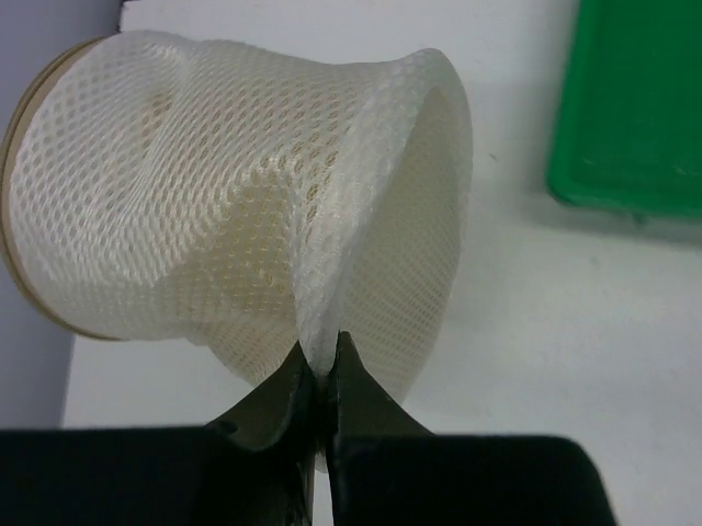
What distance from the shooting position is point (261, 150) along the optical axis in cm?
12.3

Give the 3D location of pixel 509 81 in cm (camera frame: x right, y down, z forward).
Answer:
(11.4, -13.9, 32.0)

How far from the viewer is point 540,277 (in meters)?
0.299

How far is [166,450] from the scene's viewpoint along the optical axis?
0.032 meters

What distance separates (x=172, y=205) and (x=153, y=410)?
1.007 ft

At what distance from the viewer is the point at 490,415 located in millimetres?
297

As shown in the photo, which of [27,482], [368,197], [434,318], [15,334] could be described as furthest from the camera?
[15,334]

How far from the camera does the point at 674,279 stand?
0.906 feet

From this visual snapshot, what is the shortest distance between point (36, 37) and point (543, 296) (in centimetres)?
50.2

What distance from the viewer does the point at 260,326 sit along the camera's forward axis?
0.148 m

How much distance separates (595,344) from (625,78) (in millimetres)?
187

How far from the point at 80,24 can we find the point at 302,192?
1.587 ft

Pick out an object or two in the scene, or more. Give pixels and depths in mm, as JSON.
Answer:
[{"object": "laundry bag", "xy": [218, 209], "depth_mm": 124}]

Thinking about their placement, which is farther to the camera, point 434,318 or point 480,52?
point 480,52

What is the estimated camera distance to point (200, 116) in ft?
0.448

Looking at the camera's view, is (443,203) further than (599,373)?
No

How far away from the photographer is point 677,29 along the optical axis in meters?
0.290

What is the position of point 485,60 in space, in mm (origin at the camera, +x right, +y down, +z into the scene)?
(98, -158, 326)
